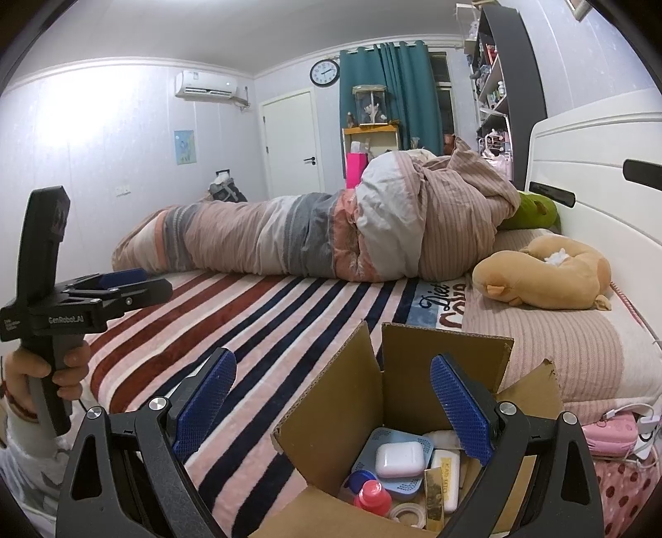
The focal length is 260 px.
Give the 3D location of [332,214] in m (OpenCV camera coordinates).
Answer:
(0.006, -0.187, 0.690)

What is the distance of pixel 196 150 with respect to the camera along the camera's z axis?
2.341 meters

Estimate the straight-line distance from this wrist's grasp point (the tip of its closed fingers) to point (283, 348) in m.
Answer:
0.382

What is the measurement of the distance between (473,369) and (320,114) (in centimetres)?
343.9

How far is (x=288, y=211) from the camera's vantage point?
0.748 meters

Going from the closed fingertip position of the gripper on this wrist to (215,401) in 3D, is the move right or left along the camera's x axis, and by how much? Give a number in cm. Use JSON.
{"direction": "left", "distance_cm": 4.6}

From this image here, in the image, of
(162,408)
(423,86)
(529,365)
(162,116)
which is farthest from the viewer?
(423,86)

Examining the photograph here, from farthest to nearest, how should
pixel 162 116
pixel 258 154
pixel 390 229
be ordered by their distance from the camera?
pixel 258 154 > pixel 162 116 > pixel 390 229

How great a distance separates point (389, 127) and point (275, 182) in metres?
1.848

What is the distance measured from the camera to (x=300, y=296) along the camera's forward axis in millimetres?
693

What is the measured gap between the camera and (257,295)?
0.719 meters

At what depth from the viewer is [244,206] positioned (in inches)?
33.11

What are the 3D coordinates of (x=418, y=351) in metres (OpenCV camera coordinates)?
(0.086, 0.067, 0.230)

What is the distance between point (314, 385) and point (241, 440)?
8.64 inches

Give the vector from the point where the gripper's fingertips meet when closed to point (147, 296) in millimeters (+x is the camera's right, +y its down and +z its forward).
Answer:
(-132, -26, 19)

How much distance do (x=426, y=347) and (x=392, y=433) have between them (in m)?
0.127

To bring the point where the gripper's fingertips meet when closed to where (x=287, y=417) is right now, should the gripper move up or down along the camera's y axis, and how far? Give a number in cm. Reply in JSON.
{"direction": "down", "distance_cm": 5.4}

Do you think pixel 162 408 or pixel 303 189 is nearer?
pixel 162 408

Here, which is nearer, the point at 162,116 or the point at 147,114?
the point at 147,114

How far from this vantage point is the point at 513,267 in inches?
15.07

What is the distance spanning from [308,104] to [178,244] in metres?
2.941

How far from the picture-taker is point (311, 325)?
0.561 metres

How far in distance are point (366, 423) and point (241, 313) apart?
47.4cm

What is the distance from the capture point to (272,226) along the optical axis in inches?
29.22

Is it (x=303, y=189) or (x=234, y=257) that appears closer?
(x=234, y=257)

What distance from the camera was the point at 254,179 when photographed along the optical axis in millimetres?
3287

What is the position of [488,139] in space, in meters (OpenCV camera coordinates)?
(1.323, -1.201, 1.584)
